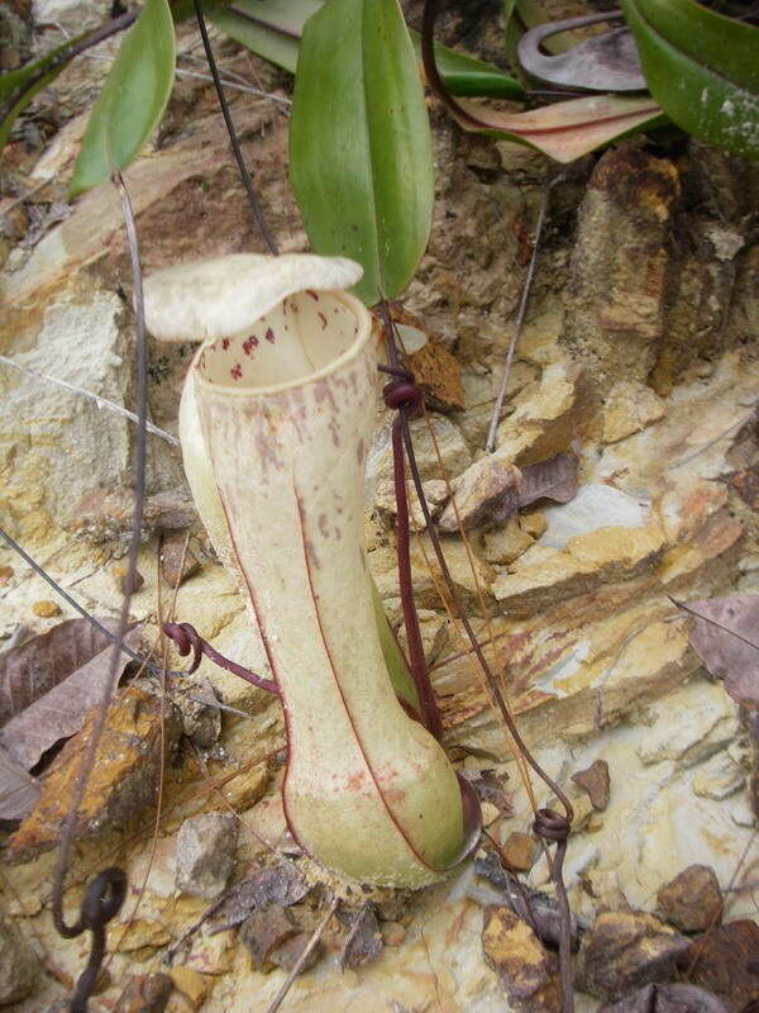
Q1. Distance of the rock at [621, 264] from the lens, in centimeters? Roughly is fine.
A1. The camera is 42 cm from the rock at [621, 264].

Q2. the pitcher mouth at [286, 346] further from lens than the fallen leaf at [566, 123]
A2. no

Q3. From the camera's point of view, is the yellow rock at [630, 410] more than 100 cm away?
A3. no

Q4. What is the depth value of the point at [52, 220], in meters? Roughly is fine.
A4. Somewhere near 0.46 m.

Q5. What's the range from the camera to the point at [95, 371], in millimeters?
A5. About 430 mm from the camera.

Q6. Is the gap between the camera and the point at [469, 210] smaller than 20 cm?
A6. no

